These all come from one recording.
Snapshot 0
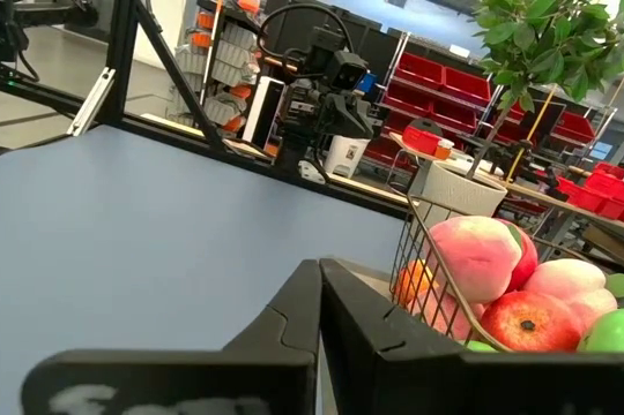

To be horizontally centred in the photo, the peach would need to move left.
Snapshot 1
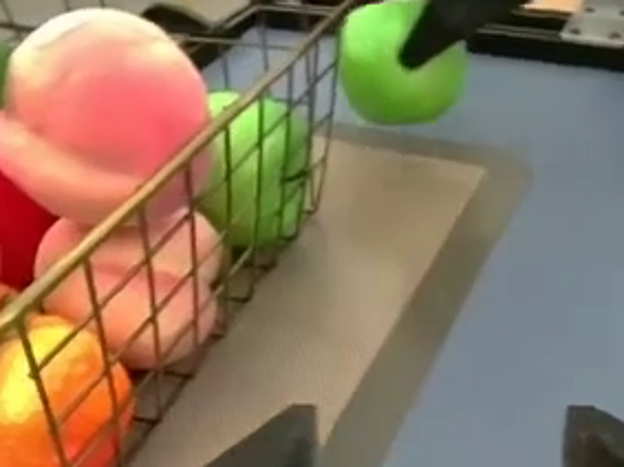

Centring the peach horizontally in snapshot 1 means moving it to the right.
